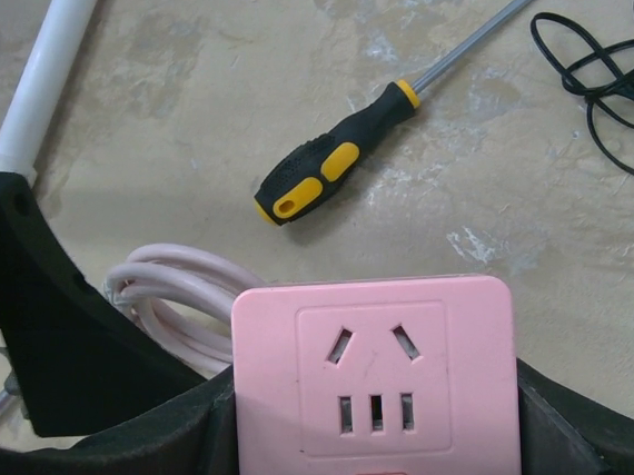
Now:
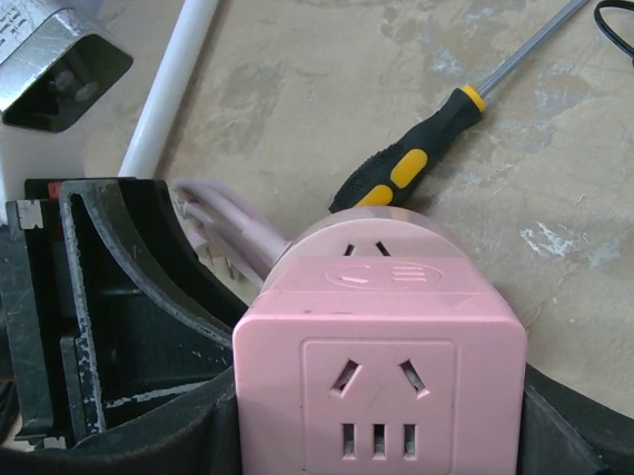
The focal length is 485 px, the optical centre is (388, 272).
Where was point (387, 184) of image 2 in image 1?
[317, 176]
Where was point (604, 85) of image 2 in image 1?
[534, 96]
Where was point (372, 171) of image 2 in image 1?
[301, 163]
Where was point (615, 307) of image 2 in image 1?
[529, 315]
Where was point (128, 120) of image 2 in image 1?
[11, 59]
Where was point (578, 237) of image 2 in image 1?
[501, 245]
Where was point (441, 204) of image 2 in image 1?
[370, 199]
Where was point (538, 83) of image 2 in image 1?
[472, 85]
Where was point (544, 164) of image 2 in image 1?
[473, 169]
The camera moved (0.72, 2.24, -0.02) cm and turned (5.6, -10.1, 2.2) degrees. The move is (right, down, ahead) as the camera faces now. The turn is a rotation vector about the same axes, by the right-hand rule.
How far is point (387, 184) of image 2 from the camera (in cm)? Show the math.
In image 1: (317, 176)
Lens distortion: small
Corrected for the turn = (317, 176) rotated by (-5.6, 10.1, -2.2) degrees = (401, 226)
Shift in y = 226 - 184 = 42 px
Pixels from centre = 226 - 272 = -46 px
Depth = (focal length * move down - pixels from centre * move ahead) / shift = (485 * 2.24 - (-46) * (-0.02)) / 42 = (1086.4 - 0.92) / 42 = 1085.48 / 42 = 25.8 cm
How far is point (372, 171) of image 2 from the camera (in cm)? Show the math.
In image 1: (301, 163)
Lens distortion: small
Corrected for the turn = (301, 163) rotated by (-5.6, 10.1, -2.2) degrees = (385, 215)
Shift in y = 215 - 171 = 44 px
Pixels from centre = 215 - 272 = -57 px
Depth = (focal length * move down - pixels from centre * move ahead) / shift = (485 * 2.24 - (-57) * (-0.02)) / 44 = (1086.4 - 1.14) / 44 = 1085.26 / 44 = 24.7 cm
